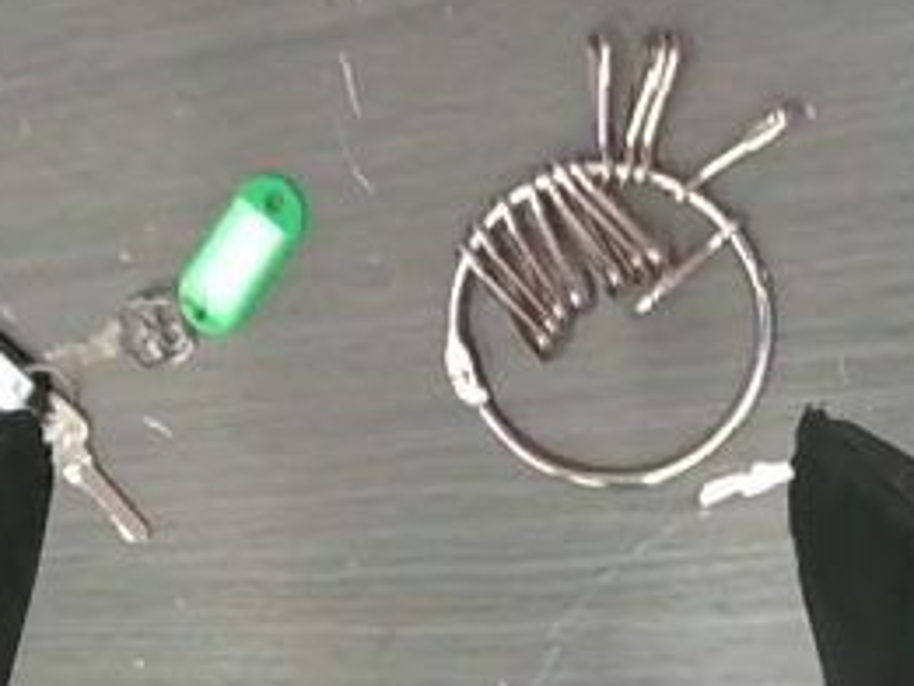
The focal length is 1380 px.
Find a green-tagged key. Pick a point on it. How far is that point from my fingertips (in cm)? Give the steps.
Where the fingertips would meet: at (412, 440), depth ≈ 14.9 cm
Green-tagged key: at (236, 260), depth ≈ 38.5 cm
Ahead = object depth − fingertip depth = 38.5 − 14.9 = 23.6 cm
Right of the fingertips ≈ -5.3 cm
Down from the fingertips ≈ -2.2 cm
Distance = √(ahead² + right² + down²) = √(23.6² + (-5.3)² + (-2.2)²) = 24.3 cm
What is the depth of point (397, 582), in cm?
37.6
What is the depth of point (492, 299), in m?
0.365
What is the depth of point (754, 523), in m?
0.343
